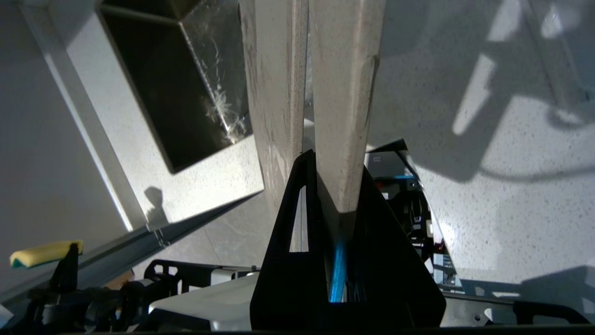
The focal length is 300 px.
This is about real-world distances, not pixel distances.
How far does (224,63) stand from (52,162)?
47.6cm

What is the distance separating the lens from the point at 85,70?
770mm

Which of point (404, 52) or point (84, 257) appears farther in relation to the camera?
point (84, 257)

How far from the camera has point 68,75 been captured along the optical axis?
772mm

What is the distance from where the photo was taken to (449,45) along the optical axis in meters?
0.387

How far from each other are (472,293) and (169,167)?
2.138ft

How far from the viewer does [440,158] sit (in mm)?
426

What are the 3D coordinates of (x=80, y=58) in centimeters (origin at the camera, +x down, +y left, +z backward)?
(-27.9, 55.7, -76.8)

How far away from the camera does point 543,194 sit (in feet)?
1.235

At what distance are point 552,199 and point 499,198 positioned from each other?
56 mm

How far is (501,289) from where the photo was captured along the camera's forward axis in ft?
1.387

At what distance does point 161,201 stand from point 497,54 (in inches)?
28.57

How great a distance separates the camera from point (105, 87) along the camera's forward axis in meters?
0.747

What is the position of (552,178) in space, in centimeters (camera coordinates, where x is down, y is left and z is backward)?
(1.4, -31.7, -36.8)

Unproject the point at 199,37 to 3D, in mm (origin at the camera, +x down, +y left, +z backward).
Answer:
(-364, 273, -841)

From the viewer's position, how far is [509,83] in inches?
14.41

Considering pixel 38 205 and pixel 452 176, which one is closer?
pixel 452 176

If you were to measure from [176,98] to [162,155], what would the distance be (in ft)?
0.549

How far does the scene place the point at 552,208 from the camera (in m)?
0.375

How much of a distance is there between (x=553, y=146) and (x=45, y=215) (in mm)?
920

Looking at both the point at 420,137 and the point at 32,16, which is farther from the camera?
the point at 32,16
